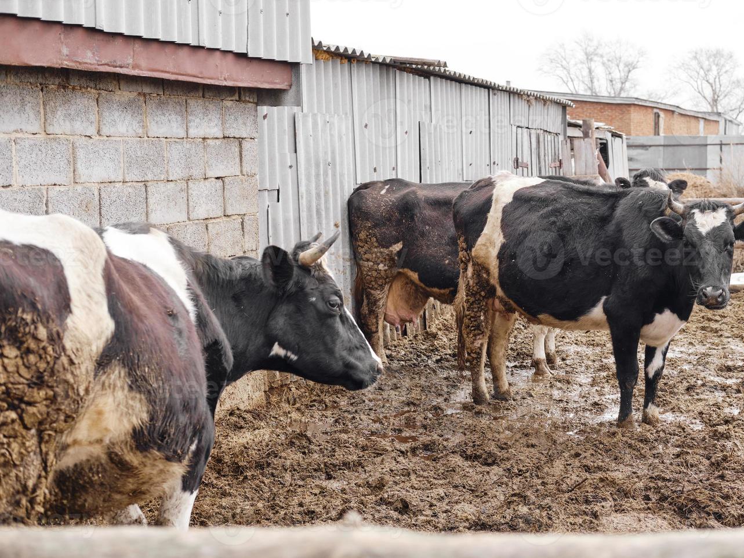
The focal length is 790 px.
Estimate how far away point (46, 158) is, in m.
4.340
